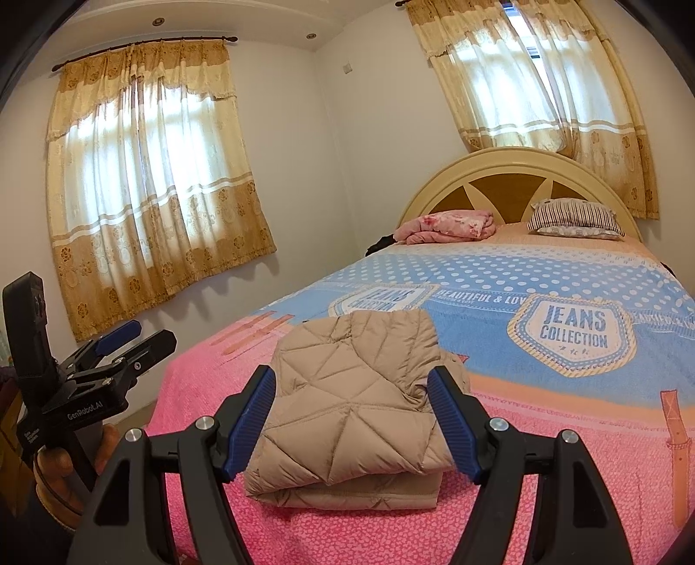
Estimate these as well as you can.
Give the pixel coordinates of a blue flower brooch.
no blue flower brooch visible
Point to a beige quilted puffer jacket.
(352, 408)
